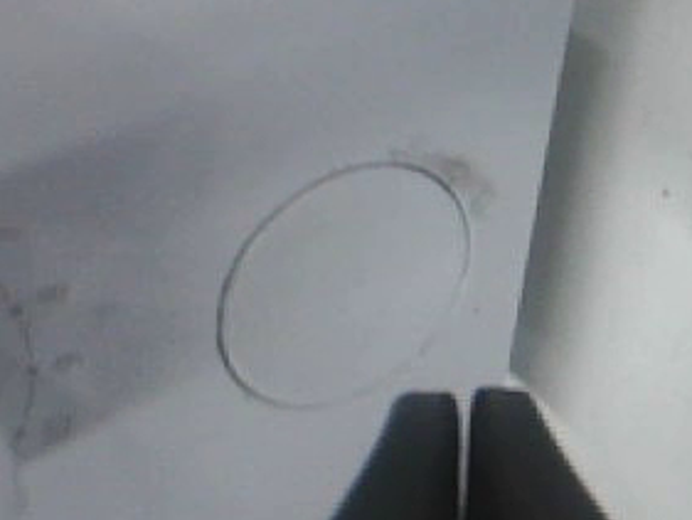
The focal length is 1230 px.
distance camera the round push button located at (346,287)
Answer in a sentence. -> The camera's distance to the round push button located at (346,287) comes out to 15.3 cm.
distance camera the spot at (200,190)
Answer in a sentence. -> The camera's distance to the spot at (200,190) comes out to 13.5 cm.
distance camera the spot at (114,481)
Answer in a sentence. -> The camera's distance to the spot at (114,481) comes out to 15.1 cm.
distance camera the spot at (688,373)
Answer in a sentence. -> The camera's distance to the spot at (688,373) comes out to 16.6 cm.
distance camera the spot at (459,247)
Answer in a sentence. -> The camera's distance to the spot at (459,247) comes out to 15.9 cm.
